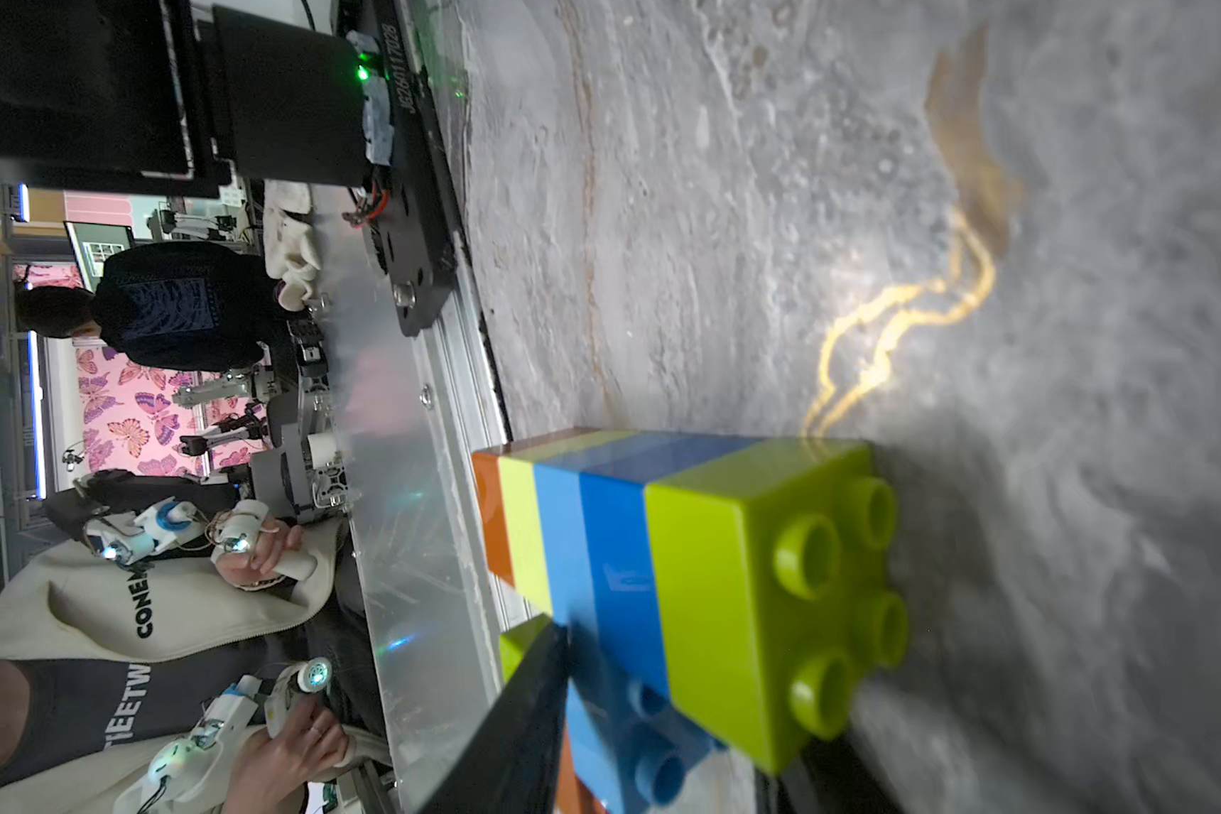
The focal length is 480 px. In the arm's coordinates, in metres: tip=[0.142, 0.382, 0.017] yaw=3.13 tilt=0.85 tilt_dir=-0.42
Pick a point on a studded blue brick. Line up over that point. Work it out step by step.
Studded blue brick: at (642, 729)
Spot straight below the gripper: (664, 651)
Error right in the picture ≈ 0.009 m, after correcting for the viewing angle (in raw pixels, the point is left of the landing spot)
Error up in the picture ≈ -0.003 m
Picture right, in the arm's axes = (cos(yaw), sin(yaw)) = (cos(3.13), sin(3.13)) = (-1.000, 0.012)
Picture up, in the arm's axes = (-sin(yaw), cos(yaw)) = (-0.012, -1.000)
Move = error right × picture right + error up × picture up = 0.009 × (-1.000, 0.012) + (-0.003) × (-0.012, -1.000) = (-0.009, 0.003) m
Target = tip + move = (0.142, 0.382) + (-0.009, 0.003) = (0.133, 0.385) m
Distance to move = √((-0.009)² + 0.003²) = 0.009 m
Lined up before the move (within 0.02 m)? 0.009 < 0.02, so yes
